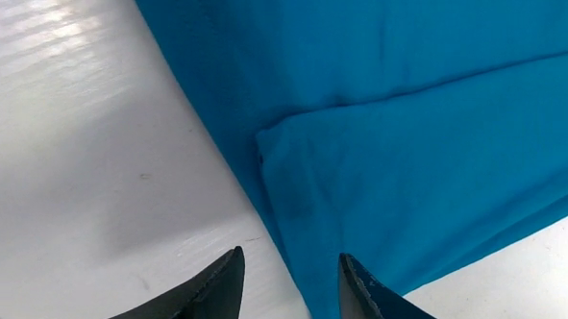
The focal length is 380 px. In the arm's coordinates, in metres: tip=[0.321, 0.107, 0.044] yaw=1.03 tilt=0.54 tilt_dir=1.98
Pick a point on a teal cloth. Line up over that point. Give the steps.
Teal cloth: at (406, 127)
Going straight down, the gripper lands at: (268, 222)
Gap right in the picture ~ 0.070 m
Gap up in the picture ~ 0.041 m
Picture right, in the arm's axes = (cos(yaw), sin(yaw)) = (cos(1.03), sin(1.03)) = (0.515, 0.857)
Picture up, in the arm's axes = (-sin(yaw), cos(yaw)) = (-0.857, 0.515)
Move = gap right * picture right + gap up * picture up = 0.070 * (0.515, 0.857) + 0.041 * (-0.857, 0.515) = (0.001, 0.081) m
New position = tip + move = (0.321, 0.107) + (0.001, 0.081) = (0.322, 0.188) m
Length of the move = sqrt(0.001**2 + 0.081**2) = 0.081 m
Lined up before the move (within 0.02 m)? 0.081 >= 0.02, so no
